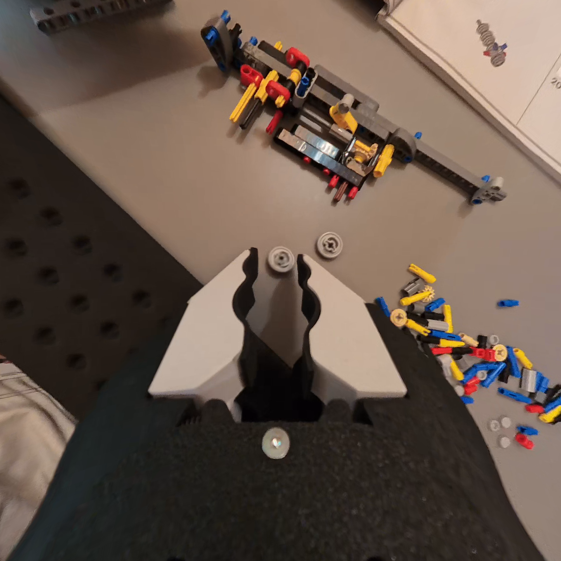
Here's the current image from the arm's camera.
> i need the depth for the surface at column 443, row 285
Estimated at 18.2 cm.
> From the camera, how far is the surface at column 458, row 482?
Roughly 4.7 cm from the viewpoint.
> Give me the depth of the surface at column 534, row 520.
About 18.2 cm.
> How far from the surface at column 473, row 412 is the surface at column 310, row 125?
roughly 24.8 cm
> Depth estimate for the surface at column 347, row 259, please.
Roughly 17.3 cm.
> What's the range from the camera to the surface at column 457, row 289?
Approximately 18.3 cm.
